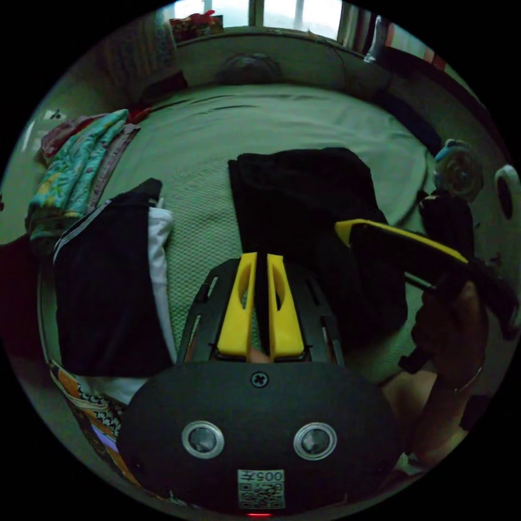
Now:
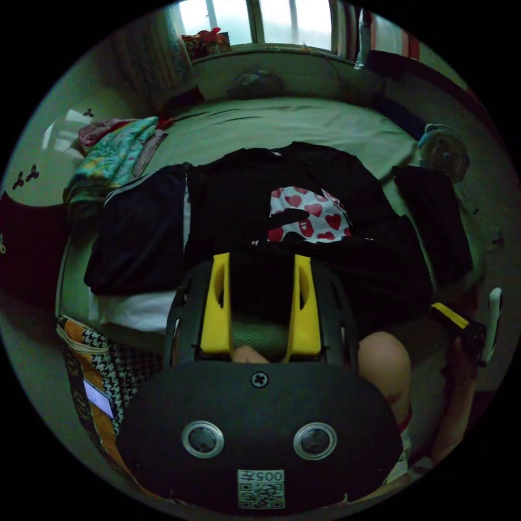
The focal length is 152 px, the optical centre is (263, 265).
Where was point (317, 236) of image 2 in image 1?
hidden
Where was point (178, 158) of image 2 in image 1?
[148, 164]
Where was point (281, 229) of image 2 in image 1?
hidden
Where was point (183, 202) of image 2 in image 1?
[149, 261]
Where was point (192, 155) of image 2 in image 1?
[165, 160]
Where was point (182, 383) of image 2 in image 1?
on the gripper
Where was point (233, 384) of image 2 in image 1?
on the gripper
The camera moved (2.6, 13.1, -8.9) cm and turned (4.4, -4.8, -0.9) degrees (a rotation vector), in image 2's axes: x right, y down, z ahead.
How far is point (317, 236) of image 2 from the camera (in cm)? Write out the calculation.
Match in image 1: hidden, so can't triangulate
Estimated depth ~ 27.9 cm
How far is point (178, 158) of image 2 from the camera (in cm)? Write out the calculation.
Match in image 1: (148, 164)
Lens distortion: too large to triangulate
Estimated depth ~ 41.0 cm
